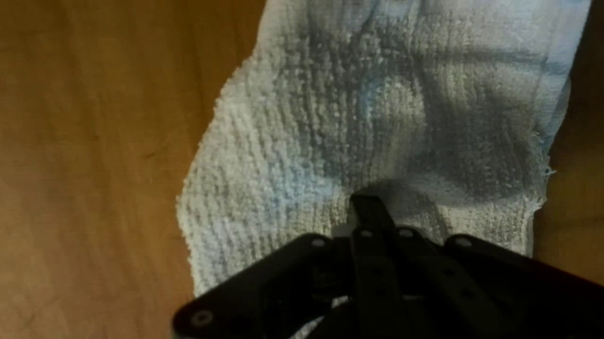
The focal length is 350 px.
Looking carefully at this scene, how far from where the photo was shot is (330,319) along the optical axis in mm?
89

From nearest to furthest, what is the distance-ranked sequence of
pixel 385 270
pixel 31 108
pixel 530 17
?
pixel 385 270 < pixel 31 108 < pixel 530 17

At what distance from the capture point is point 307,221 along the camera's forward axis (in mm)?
164

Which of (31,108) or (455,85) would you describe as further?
(455,85)

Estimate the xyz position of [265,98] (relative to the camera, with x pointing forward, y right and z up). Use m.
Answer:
(0.147, -0.016, 0.031)

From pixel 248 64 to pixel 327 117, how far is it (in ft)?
0.13

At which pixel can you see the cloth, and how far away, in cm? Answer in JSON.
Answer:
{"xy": [283, 165], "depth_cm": 15.5}

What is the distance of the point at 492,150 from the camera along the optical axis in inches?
6.90

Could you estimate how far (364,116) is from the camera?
0.527 feet

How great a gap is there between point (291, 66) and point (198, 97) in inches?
1.78

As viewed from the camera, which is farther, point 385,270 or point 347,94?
point 347,94

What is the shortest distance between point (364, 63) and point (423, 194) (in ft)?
0.24

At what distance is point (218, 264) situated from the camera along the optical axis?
160 millimetres

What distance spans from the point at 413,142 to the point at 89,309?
0.18 meters

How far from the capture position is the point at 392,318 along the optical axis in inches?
3.05

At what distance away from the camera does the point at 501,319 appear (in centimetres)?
7.7

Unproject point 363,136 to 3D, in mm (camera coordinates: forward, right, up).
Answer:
(162, 28, 16)

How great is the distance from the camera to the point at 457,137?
17.3 centimetres
